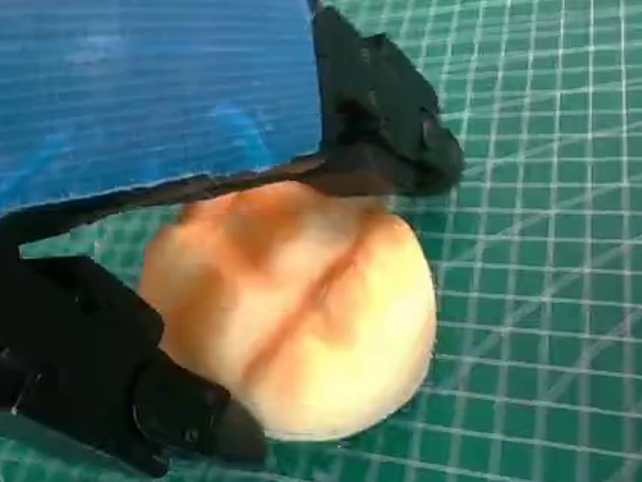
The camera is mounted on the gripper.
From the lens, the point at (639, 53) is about 20.3 centimetres away.
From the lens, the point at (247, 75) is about 7.1 centimetres away.
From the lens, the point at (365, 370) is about 12.4 centimetres away.
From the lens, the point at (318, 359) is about 12.2 centimetres away.
